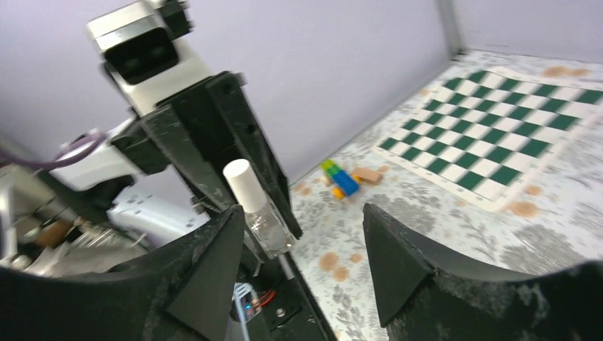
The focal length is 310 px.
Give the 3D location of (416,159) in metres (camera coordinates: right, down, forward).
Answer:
(0.235, -0.031, 0.646)

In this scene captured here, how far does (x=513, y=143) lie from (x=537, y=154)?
0.050 metres

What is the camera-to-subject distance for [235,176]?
168 millimetres

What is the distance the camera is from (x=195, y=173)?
0.206 meters

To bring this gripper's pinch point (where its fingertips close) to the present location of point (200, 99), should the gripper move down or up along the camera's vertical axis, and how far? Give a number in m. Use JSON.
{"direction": "up", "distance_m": 0.072}

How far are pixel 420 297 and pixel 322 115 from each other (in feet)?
2.597

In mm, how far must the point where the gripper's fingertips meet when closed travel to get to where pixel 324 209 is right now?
535

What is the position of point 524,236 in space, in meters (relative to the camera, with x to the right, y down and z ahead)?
(0.315, 0.090, 0.436)

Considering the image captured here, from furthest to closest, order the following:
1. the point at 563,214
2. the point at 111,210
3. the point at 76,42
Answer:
the point at 76,42 > the point at 111,210 > the point at 563,214

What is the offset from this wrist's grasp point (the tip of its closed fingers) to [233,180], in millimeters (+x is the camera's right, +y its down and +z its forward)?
(-38, -15, 20)

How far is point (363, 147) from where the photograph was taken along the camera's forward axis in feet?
2.512

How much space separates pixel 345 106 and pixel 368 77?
0.101 m

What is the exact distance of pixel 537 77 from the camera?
25.20 inches

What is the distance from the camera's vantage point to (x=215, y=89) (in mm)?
209

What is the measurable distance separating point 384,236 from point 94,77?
2.324 ft

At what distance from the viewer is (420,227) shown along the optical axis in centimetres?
52.9

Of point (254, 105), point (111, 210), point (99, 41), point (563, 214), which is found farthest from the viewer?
point (254, 105)

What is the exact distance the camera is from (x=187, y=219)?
0.513m

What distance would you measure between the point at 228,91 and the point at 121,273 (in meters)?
0.167

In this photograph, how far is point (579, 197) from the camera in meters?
0.435

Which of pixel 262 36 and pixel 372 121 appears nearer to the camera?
pixel 262 36

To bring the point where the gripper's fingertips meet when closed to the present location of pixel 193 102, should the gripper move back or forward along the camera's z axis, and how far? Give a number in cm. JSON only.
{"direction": "forward", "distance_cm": 6.9}

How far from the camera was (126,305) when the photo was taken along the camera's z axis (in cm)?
5.2

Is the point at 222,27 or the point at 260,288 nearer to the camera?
the point at 260,288

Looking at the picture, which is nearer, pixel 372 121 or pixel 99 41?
pixel 99 41

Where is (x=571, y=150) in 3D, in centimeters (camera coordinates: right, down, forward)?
(43.1, -3.8, 49.0)

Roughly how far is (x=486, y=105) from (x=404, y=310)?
2.294 ft
